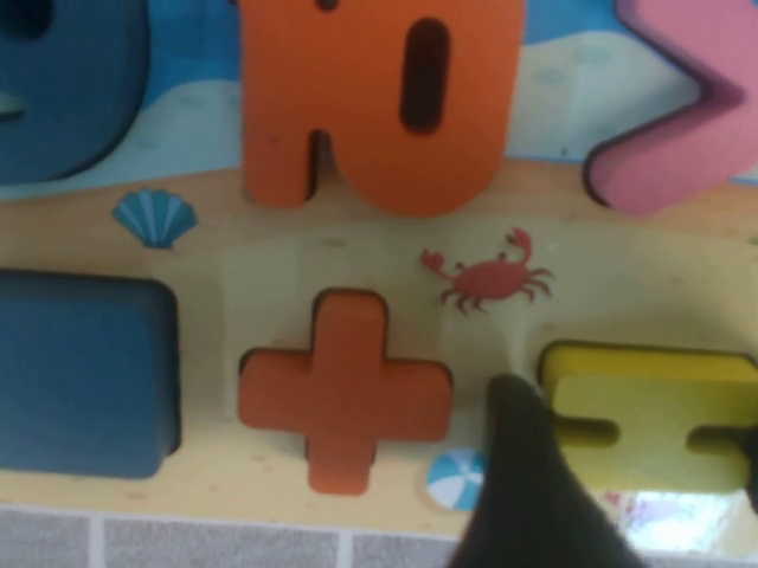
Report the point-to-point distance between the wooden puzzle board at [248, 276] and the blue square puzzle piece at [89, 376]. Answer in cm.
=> 3.0 cm.
